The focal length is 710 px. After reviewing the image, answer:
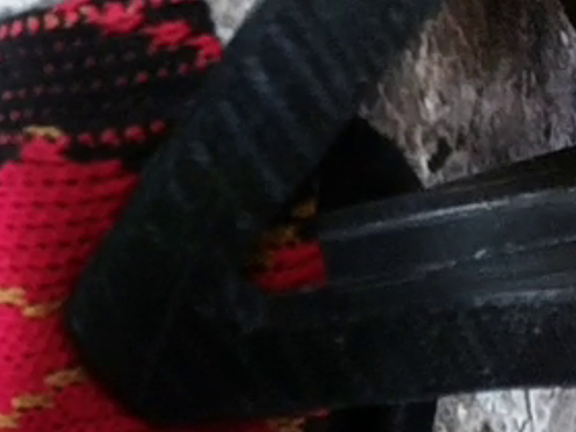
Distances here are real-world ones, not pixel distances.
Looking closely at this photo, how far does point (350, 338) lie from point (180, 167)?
19 millimetres

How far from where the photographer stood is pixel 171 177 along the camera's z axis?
0.174 feet

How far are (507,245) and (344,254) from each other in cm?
1.6

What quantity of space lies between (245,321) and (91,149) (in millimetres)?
19

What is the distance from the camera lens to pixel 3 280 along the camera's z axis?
5.9 cm

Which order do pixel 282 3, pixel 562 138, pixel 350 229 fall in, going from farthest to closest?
1. pixel 562 138
2. pixel 350 229
3. pixel 282 3

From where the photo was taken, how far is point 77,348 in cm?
6.0

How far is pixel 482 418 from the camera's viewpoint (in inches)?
4.39

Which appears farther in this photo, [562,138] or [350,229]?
[562,138]

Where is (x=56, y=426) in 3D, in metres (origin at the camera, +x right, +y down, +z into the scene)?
(-0.021, 0.019, 0.060)

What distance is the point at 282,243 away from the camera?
0.061m

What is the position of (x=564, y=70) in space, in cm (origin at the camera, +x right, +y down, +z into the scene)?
(4.7, -2.5, 11.2)

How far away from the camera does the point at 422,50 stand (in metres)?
0.100

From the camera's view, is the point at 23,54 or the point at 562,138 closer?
the point at 23,54

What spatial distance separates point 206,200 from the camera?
53 millimetres

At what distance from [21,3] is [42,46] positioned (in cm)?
2.6

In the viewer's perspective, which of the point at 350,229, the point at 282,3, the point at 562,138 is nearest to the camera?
the point at 282,3

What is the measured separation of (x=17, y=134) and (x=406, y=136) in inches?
2.32

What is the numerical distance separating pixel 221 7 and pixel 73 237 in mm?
43

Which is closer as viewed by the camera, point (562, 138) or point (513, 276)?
point (513, 276)

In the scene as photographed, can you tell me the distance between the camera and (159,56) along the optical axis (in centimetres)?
5.8

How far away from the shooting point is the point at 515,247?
64 mm

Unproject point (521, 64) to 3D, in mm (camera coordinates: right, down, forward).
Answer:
(38, -24, 108)
